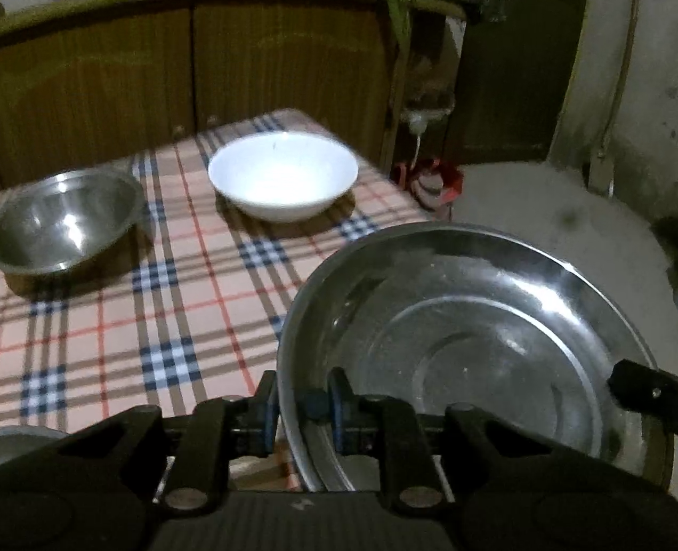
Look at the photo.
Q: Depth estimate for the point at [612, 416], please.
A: 16.8 cm
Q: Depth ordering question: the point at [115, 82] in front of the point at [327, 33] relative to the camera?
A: yes
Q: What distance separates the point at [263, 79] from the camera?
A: 60.1 cm
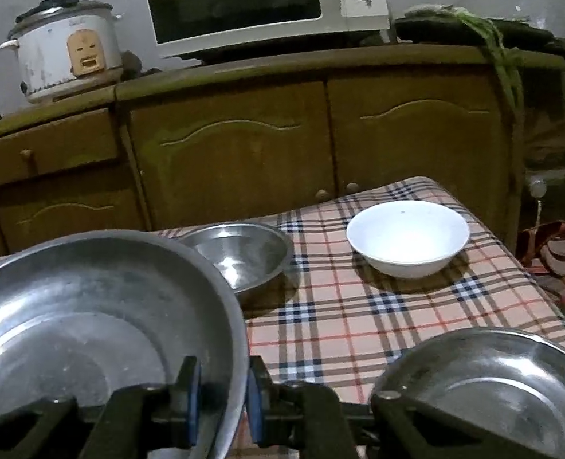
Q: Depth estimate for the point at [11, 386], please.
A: 16.2 cm
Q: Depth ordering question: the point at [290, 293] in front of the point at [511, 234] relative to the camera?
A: yes
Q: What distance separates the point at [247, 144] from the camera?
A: 76.6 cm
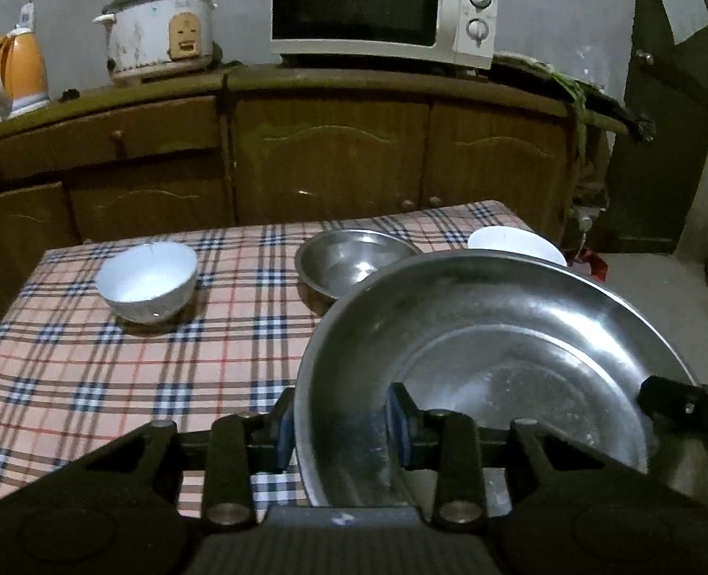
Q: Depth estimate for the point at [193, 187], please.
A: 72.2 cm
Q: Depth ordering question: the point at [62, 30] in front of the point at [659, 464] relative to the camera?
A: no
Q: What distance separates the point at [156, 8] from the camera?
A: 60.5 cm
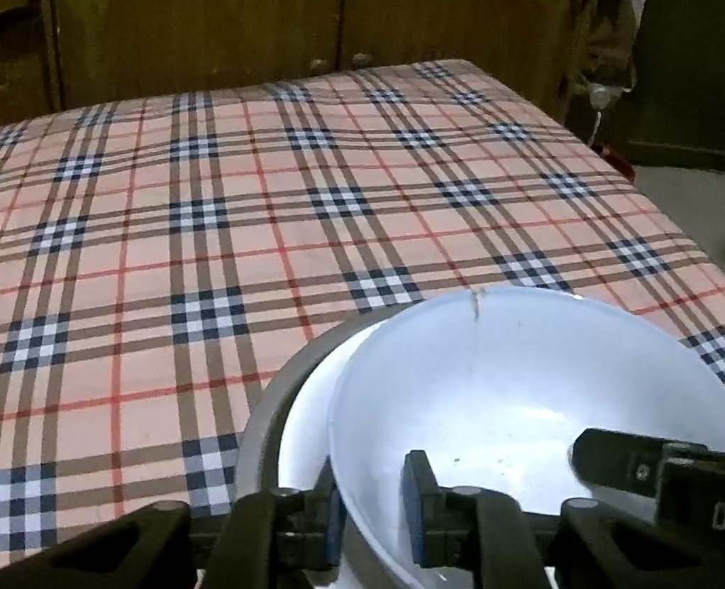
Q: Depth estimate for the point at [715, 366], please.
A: 27.6 cm
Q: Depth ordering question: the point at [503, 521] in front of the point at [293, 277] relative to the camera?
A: yes
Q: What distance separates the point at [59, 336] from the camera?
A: 25.0 cm
